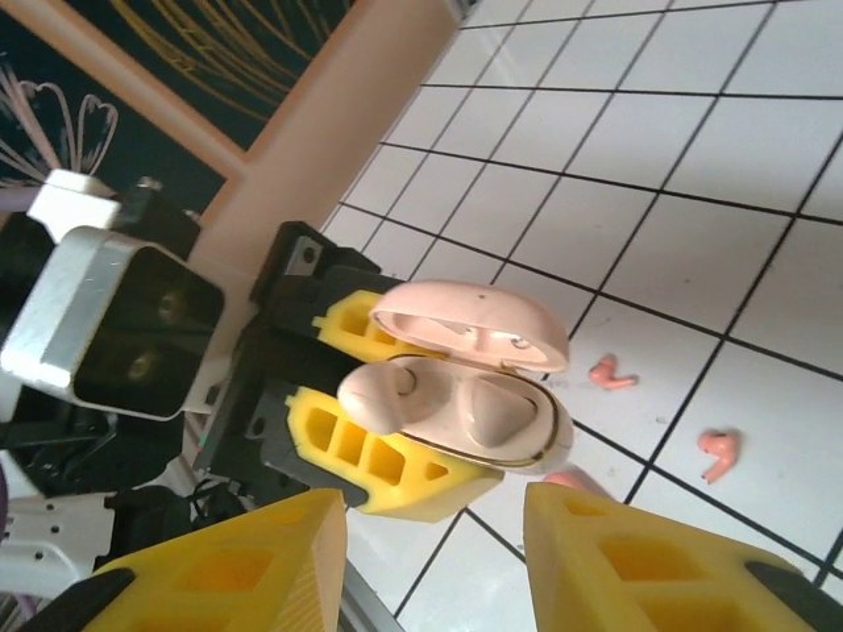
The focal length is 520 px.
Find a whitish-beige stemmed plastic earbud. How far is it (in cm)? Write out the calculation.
Location: (370, 394)
Edge pixels: (368, 429), (381, 362)
Size in pixels = sqrt((381 - 368)^2 + (429 - 362)^2) = 68 px
True size: about 1.6 cm
Depth = focal length * true size / size in pixels = 520 * 1.6 / 68 = 12.2 cm
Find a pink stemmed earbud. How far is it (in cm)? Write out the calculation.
Location: (718, 444)
Edge pixels: (718, 432), (718, 478)
Size in pixels = 478 - 432 = 46 px
True size: about 2.8 cm
Depth = focal length * true size / size in pixels = 520 * 2.8 / 46 = 31.7 cm
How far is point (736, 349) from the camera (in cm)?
33.9
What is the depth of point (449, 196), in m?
0.577
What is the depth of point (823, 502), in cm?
28.0
